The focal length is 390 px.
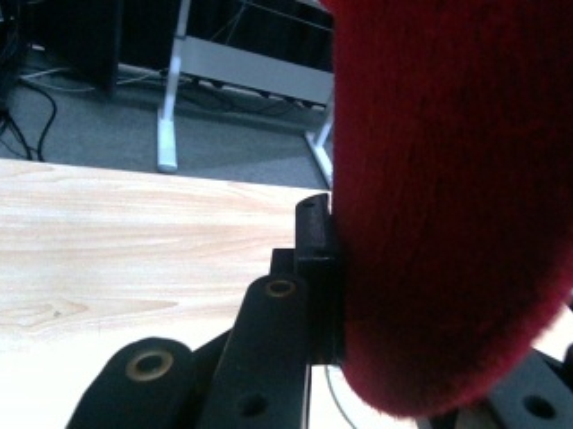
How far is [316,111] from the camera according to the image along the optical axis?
228.8 cm

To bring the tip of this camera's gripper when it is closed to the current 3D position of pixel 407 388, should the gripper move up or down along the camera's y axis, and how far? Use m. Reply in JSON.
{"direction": "down", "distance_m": 0.025}

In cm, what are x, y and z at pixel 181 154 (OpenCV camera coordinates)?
(-40.1, -23.1, 151.1)

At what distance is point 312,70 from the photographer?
1.693 m

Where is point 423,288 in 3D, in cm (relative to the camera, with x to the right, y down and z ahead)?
(2.2, 1.2, 6.0)

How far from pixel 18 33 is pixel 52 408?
5.713ft

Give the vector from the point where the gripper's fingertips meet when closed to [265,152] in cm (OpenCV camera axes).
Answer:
(-10.5, -28.2, 162.7)

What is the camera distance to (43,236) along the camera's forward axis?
0.358m

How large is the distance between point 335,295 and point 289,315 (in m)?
0.022

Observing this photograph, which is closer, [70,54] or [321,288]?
[321,288]

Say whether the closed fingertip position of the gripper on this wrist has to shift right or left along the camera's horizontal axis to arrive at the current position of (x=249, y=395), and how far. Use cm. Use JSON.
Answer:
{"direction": "left", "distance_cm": 2.0}

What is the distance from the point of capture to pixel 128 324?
1.052 feet

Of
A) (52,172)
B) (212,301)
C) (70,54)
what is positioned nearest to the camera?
(212,301)

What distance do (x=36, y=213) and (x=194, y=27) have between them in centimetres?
146.8

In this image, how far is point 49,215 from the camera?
378mm

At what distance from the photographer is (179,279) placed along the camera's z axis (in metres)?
0.372

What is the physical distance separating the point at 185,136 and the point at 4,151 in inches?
24.16

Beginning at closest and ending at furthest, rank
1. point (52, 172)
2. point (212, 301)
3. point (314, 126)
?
point (212, 301), point (52, 172), point (314, 126)

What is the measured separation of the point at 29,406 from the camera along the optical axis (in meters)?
0.256

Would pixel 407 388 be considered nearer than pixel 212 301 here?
Yes

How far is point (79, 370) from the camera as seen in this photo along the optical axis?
11.10 inches

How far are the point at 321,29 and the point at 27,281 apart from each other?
66.01 inches

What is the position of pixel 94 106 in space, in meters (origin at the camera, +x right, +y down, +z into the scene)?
(-0.763, -0.431, 1.566)

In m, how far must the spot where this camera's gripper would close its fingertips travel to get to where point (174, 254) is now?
0.309

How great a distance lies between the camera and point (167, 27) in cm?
173.5

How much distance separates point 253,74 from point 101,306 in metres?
1.484

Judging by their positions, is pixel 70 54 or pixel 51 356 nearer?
pixel 51 356
